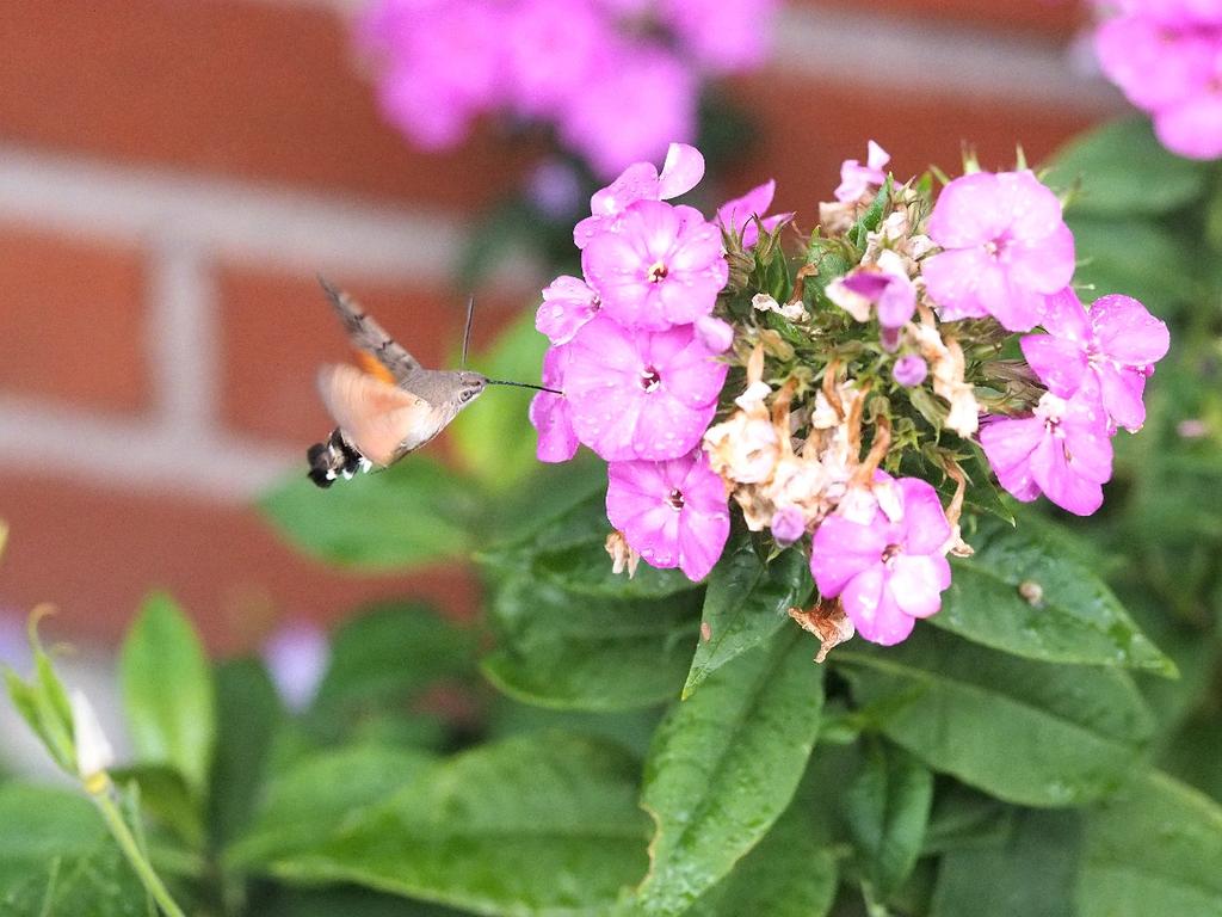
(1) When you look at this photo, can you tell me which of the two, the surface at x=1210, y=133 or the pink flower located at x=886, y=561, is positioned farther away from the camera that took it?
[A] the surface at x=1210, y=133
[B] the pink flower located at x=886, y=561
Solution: A
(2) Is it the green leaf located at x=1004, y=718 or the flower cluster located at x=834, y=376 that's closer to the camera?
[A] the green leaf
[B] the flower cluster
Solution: B
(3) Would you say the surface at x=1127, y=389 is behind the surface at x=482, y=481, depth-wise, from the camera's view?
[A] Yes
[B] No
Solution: B
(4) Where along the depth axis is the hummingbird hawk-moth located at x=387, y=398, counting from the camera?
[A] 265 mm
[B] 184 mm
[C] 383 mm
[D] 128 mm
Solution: C
